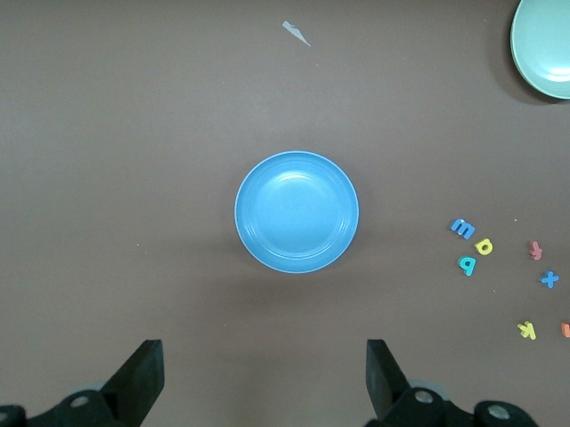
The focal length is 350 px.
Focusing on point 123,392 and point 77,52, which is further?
point 77,52

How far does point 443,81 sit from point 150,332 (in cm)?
64.5

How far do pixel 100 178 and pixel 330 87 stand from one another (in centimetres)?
40.2

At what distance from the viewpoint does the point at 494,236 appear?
58.1 centimetres

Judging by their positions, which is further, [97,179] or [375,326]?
[375,326]

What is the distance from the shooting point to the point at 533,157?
56.2 cm

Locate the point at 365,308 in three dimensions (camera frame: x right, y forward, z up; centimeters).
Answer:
(13.5, 59.7, -15.8)

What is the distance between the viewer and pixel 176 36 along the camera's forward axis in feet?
1.746

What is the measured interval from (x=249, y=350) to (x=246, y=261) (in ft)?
0.532

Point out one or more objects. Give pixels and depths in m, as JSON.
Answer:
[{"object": "blue plate", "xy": [297, 212], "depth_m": 0.564}]

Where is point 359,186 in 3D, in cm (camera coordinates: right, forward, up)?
(11.8, 56.7, 5.1)

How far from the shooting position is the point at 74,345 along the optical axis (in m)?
0.604

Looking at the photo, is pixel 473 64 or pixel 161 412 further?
pixel 161 412

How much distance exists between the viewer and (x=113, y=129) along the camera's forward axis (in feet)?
1.809

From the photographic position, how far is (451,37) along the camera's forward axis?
535 mm

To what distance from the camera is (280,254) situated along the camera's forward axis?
56.9cm

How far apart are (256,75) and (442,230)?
0.398 m

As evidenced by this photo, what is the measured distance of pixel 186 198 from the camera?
1.864 feet
